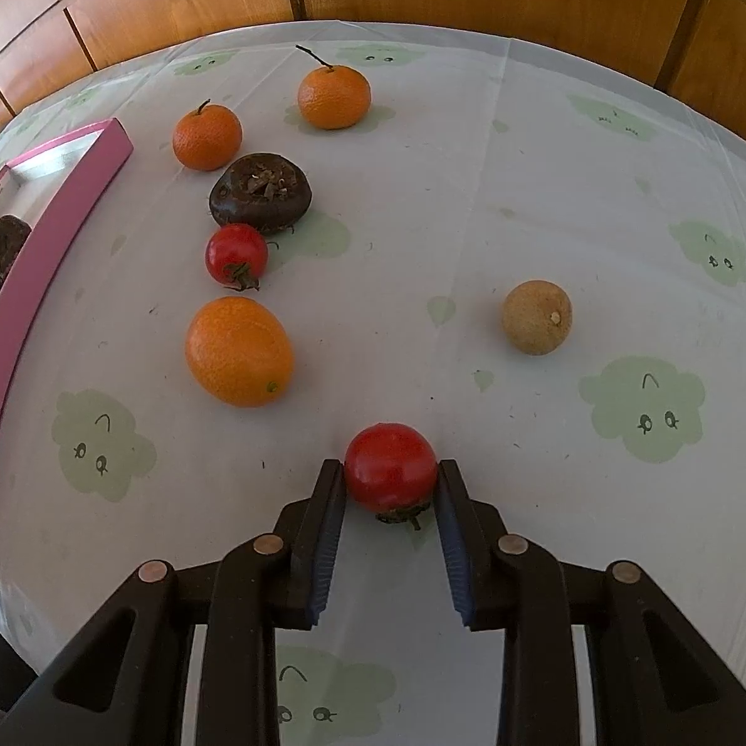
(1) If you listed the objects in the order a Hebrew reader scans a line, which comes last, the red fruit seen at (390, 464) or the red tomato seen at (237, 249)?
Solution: The red tomato.
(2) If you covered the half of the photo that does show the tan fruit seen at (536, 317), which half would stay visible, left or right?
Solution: Left.
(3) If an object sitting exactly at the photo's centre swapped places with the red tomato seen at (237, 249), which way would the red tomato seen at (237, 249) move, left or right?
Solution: Right.
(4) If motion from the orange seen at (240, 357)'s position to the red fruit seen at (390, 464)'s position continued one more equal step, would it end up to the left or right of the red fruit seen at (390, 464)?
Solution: Right.
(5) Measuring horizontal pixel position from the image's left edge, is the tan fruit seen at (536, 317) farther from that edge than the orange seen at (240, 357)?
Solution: Yes.
